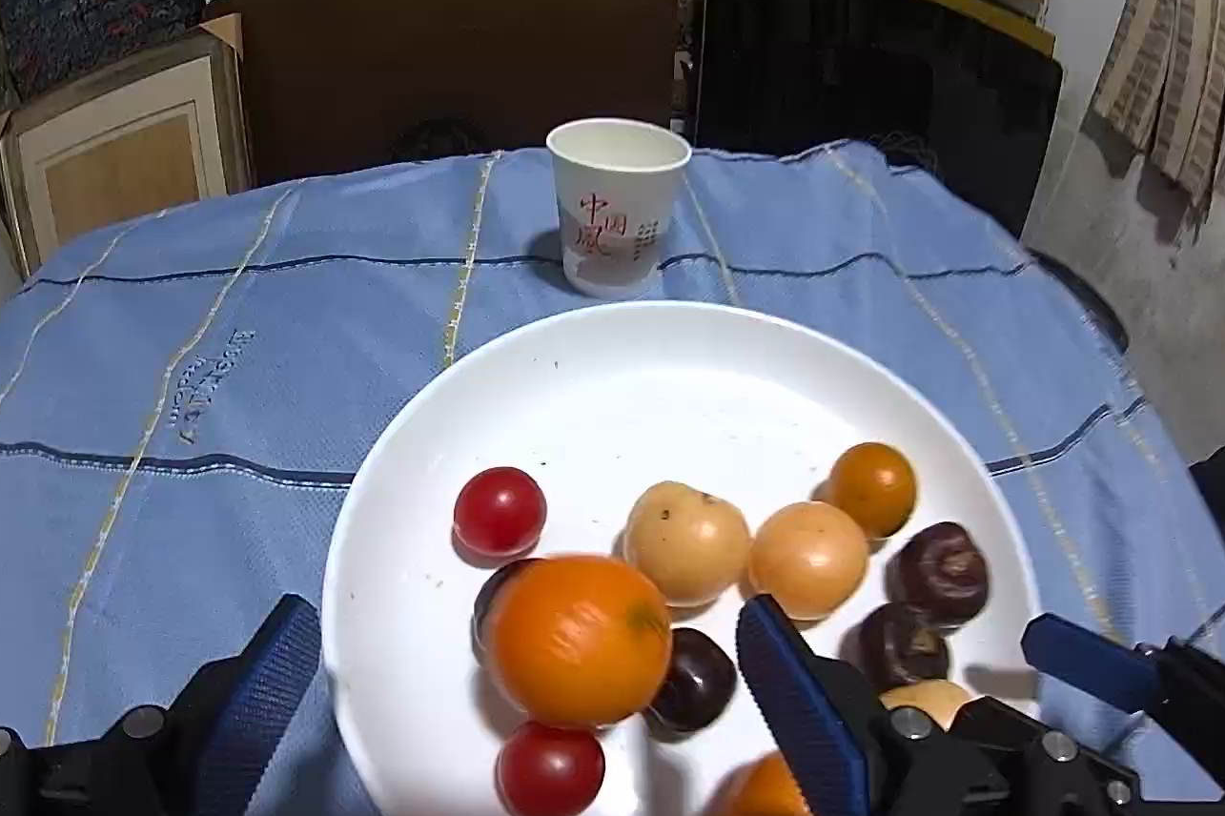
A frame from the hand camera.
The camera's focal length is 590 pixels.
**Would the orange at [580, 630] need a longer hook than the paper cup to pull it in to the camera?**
No

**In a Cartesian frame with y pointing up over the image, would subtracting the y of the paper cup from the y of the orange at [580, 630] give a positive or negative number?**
Negative

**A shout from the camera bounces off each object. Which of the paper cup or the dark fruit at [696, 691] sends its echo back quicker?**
The dark fruit

